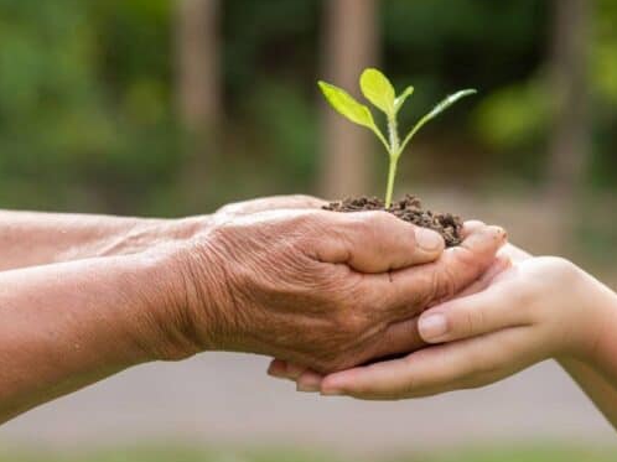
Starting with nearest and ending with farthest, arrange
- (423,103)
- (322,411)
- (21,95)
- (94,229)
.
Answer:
1. (94,229)
2. (322,411)
3. (21,95)
4. (423,103)

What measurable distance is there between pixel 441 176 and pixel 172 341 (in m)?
20.8

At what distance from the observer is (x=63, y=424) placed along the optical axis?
8.74 metres

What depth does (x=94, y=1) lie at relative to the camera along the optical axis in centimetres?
2358

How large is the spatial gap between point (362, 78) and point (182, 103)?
744 inches

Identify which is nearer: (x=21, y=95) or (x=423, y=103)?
(x=21, y=95)

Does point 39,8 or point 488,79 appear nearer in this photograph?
point 39,8

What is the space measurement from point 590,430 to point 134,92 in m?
16.6

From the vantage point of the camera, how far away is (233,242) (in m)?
2.27

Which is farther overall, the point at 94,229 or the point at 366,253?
the point at 94,229

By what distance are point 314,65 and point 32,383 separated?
23486 mm

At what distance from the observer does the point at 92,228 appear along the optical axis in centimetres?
272

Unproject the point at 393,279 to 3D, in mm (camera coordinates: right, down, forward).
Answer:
(147, 83, 2343)

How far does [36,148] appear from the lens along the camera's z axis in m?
17.1

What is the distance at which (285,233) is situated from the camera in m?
2.27

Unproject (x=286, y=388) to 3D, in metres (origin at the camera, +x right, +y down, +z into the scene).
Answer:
(-0.16, 1.14, 9.84)

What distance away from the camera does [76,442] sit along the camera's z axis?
27.4 feet

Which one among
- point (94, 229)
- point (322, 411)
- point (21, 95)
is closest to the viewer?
point (94, 229)

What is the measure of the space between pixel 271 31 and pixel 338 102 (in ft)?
74.2

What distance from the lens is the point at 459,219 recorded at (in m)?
2.58

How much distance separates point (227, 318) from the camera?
2.28 metres

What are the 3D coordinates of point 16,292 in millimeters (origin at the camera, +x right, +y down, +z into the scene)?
(-464, 98, 2181)

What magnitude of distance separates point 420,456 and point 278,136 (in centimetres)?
1341
